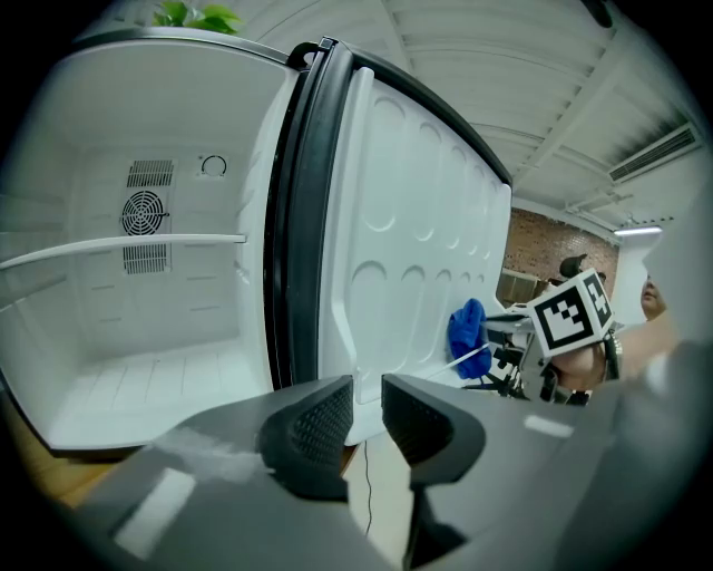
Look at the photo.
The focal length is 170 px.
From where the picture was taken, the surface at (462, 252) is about 23.1 centimetres away.
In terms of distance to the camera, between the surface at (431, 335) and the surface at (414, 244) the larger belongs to the surface at (431, 335).
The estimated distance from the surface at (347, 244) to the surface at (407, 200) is 9.3 centimetres.
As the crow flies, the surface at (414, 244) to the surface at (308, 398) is 17.4 centimetres.
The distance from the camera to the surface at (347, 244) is 12.4 centimetres.
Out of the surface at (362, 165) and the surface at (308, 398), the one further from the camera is the surface at (362, 165).
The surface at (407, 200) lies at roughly 16.2 centimetres from the camera.
